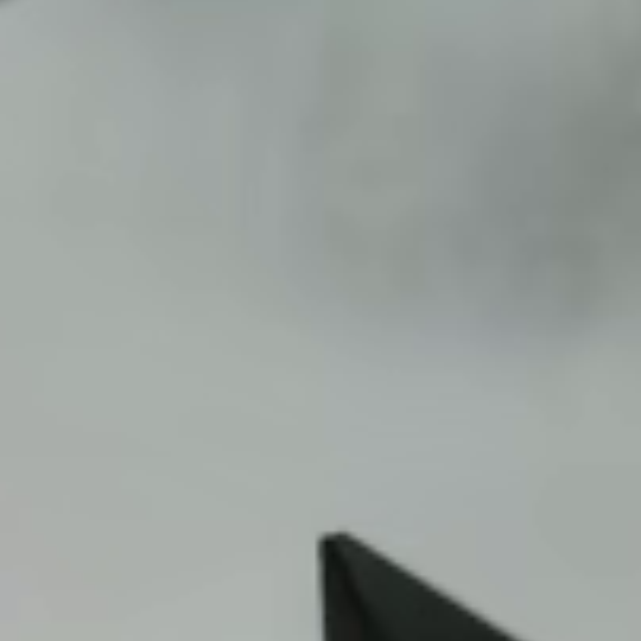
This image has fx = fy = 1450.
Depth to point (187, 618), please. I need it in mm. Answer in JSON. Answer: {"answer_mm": 280}
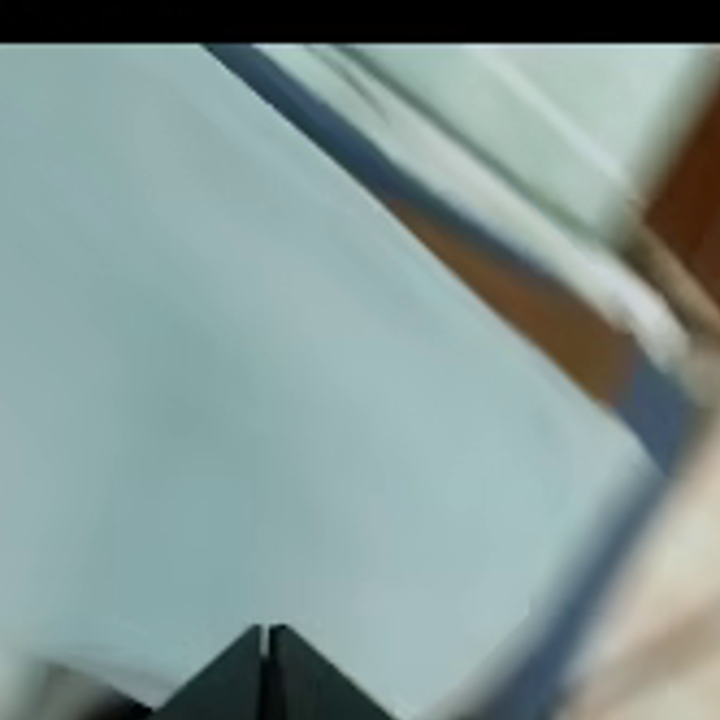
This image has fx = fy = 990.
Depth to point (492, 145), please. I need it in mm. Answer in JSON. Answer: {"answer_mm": 381}
